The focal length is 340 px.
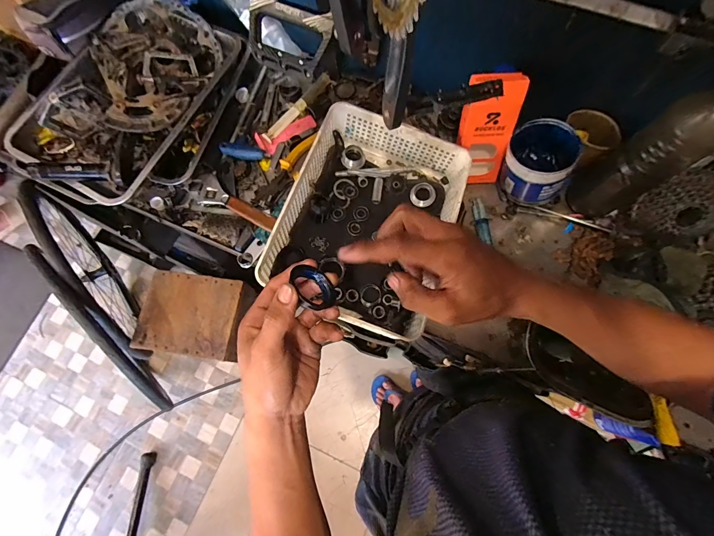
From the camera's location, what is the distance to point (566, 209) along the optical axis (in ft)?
1.940

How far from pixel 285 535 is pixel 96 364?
1568 mm

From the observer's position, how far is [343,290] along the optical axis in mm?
542

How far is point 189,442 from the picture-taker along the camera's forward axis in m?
1.365

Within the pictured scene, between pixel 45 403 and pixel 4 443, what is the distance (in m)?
0.218

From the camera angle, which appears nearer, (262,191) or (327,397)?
(262,191)

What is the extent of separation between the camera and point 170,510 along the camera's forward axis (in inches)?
50.08

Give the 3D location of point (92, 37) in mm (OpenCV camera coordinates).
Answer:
(-440, -382, 563)

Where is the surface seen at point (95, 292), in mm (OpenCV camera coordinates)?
(-893, 82, 1158)

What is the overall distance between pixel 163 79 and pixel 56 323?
1.483m

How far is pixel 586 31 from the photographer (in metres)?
0.432

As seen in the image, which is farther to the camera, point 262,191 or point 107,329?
point 107,329

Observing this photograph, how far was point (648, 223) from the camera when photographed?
552 millimetres

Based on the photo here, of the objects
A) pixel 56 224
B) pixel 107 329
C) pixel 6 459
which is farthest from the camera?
pixel 6 459

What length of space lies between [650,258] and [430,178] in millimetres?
363

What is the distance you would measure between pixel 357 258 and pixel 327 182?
1.175 feet

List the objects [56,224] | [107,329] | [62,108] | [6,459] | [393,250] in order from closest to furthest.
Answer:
[393,250] → [62,108] → [107,329] → [56,224] → [6,459]

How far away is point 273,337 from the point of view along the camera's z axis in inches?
11.12

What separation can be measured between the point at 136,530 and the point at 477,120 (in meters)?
1.720

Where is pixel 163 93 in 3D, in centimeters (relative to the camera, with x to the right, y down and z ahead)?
(-34.9, -31.4, 61.0)

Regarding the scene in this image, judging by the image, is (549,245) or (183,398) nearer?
(549,245)

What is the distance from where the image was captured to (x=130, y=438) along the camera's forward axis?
1.349 meters

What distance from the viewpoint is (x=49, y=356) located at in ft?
4.740
